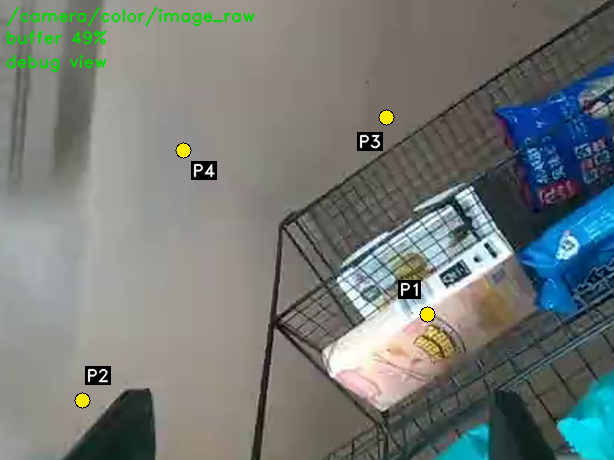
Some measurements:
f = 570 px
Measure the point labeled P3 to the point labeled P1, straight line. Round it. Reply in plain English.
About 25cm apart.
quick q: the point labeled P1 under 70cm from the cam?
Yes
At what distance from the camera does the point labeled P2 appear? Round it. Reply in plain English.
It's about 68cm away.
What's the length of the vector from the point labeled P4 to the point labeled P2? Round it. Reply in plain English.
Just about 32cm.
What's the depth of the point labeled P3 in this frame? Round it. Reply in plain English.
Close to 57cm.
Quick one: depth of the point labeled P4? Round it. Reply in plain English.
Its depth is about 61cm.
